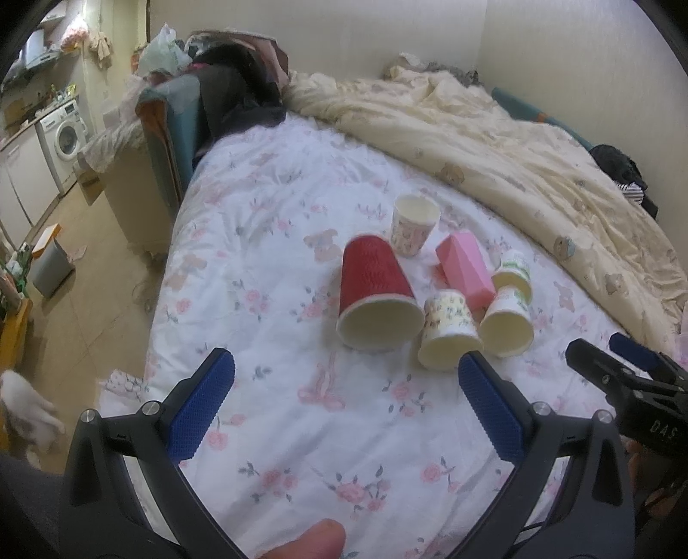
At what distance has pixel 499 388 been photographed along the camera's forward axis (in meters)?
0.08

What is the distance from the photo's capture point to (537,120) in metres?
0.86

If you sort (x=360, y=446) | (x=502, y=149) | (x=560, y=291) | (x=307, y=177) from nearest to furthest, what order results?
(x=360, y=446), (x=560, y=291), (x=307, y=177), (x=502, y=149)

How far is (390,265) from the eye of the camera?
0.27 m

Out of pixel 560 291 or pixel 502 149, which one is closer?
pixel 560 291

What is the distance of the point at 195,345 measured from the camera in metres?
0.24

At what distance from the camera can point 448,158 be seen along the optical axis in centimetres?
50.6

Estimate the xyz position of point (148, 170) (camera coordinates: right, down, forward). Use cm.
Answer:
(-53.2, -28.6, 52.7)

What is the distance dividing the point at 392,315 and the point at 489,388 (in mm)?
168

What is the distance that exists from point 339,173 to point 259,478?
0.52m

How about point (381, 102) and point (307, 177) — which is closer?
point (307, 177)

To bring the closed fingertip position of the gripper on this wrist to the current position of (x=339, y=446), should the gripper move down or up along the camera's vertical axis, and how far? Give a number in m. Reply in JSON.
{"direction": "down", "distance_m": 0.121}

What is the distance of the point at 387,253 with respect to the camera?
29.3 centimetres

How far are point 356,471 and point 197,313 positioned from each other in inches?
9.06

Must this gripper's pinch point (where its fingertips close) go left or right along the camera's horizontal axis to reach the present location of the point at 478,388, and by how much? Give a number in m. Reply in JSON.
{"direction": "right", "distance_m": 0.052}

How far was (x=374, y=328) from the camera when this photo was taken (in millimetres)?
259

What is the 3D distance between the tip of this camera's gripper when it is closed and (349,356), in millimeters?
151

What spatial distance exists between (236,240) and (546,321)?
488mm

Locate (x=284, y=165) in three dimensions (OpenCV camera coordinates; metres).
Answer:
(-0.126, -0.227, 0.504)

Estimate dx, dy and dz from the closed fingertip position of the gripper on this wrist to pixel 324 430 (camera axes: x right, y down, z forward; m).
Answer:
(-0.019, 0.108, 0.084)

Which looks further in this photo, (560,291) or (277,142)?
(277,142)

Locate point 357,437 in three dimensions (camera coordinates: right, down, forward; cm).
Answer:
(1.2, 15.1, 21.4)

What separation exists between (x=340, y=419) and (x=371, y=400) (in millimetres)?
37

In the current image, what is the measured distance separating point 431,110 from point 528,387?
0.86 meters

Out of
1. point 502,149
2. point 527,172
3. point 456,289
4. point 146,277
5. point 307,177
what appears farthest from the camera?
point 146,277

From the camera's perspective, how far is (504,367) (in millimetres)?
273

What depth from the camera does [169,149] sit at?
0.37 meters
